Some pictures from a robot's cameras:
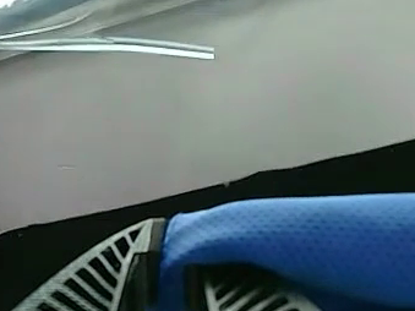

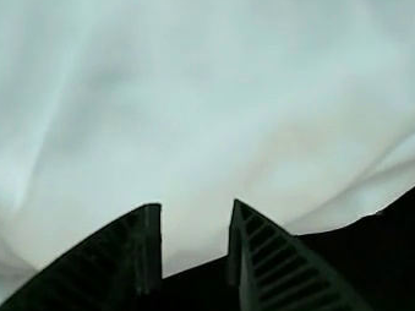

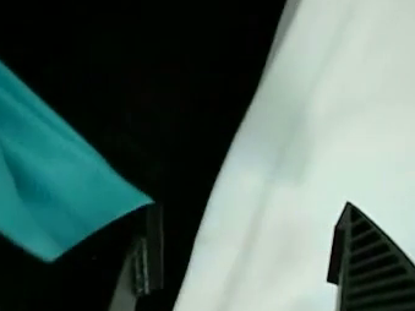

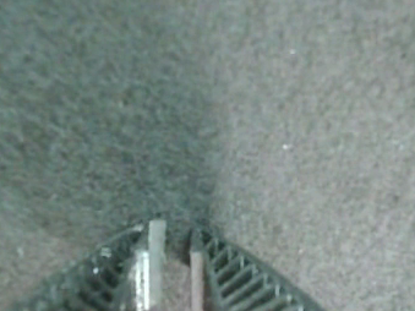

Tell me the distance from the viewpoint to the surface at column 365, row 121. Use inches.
5.5 inches
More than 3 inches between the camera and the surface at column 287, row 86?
Yes
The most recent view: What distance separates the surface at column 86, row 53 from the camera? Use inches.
5.4 inches
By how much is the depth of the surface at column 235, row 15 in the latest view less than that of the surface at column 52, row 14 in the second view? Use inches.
2.0 inches
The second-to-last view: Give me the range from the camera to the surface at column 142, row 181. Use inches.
6.9 inches
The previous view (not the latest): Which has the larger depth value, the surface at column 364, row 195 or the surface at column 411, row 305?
The surface at column 364, row 195
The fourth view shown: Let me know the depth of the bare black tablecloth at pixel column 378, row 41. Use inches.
5.2 inches
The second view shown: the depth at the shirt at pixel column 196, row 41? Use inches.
7.7 inches
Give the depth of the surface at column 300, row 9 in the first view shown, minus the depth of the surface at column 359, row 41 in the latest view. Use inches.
18.2 inches
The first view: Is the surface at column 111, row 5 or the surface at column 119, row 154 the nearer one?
The surface at column 111, row 5
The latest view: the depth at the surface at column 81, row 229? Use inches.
5.9 inches
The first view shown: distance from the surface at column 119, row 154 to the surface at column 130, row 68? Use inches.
5.2 inches
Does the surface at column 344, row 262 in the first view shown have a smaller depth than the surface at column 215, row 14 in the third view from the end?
Yes
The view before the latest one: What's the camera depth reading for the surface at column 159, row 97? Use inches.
6.8 inches
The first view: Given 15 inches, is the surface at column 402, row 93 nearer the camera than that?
No
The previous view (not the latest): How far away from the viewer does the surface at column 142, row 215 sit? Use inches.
4.9 inches
